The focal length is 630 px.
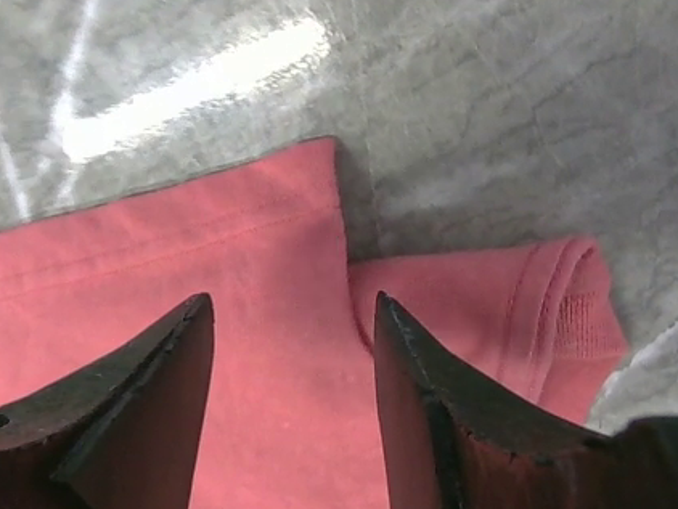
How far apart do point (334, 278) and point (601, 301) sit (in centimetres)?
6.9

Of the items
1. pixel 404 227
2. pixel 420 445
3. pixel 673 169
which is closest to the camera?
pixel 420 445

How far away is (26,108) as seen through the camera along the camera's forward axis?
0.190 m

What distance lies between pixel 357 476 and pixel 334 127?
10.0 cm

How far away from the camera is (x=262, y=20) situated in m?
0.164

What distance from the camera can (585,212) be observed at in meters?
0.165

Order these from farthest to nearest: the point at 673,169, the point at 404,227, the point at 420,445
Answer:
the point at 404,227 > the point at 673,169 > the point at 420,445

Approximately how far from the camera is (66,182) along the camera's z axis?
0.646ft

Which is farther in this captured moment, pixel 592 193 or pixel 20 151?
pixel 20 151

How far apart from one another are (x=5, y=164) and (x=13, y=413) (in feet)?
0.476

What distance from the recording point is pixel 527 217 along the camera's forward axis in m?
0.169

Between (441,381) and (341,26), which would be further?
(341,26)

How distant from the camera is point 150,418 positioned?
9.6 centimetres

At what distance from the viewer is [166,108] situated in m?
0.179

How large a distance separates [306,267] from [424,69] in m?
0.061

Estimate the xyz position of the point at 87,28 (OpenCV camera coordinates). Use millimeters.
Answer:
(-72, -65, 175)

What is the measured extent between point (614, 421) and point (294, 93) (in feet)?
0.428

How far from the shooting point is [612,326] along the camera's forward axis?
0.543ft

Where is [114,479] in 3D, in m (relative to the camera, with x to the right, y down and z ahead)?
(-0.028, 0.029, 0.080)

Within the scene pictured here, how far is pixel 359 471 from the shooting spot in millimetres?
186

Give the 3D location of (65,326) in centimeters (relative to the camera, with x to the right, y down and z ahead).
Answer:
(-9.0, 2.4, 20.5)

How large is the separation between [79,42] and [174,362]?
0.115 m

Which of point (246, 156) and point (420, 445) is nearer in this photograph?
point (420, 445)
